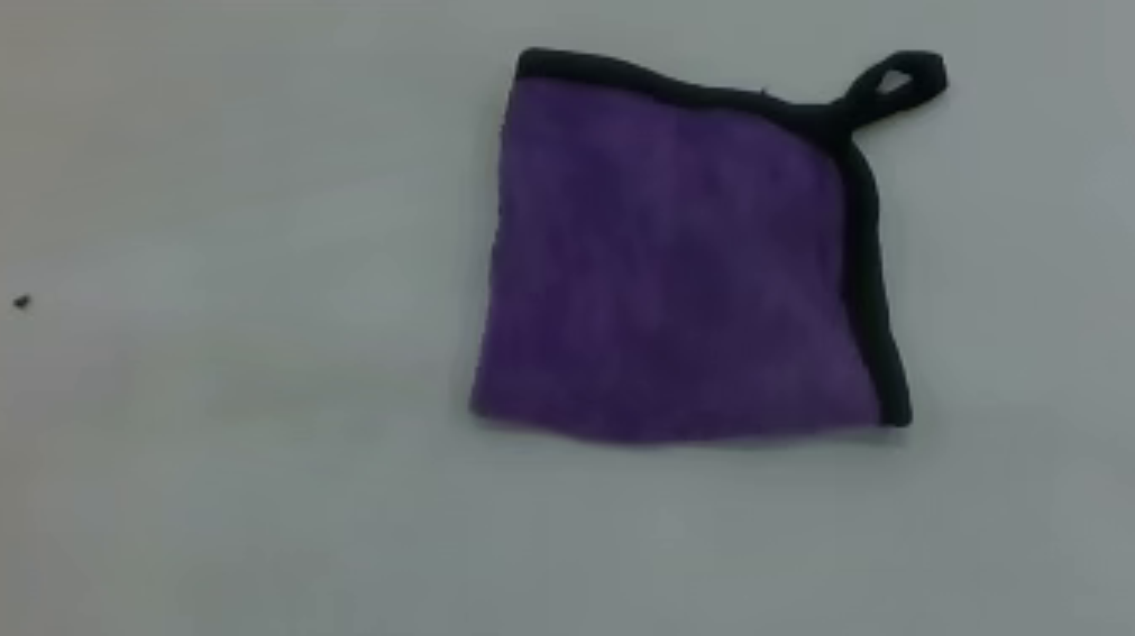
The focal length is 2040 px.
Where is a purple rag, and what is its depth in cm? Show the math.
Location: (688, 277)
Opposite edges: (498, 246), (878, 249)
Apparent size = sqrt((878 - 498)^2 + (249 - 246)^2) = 380 px
True size: about 10.6 cm
Distance from the camera = focal length * true size / apparent size = 2040 * 10.6 / 380 = 56.9 cm
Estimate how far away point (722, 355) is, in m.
0.55
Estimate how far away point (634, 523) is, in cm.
53.3
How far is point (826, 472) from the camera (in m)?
0.54
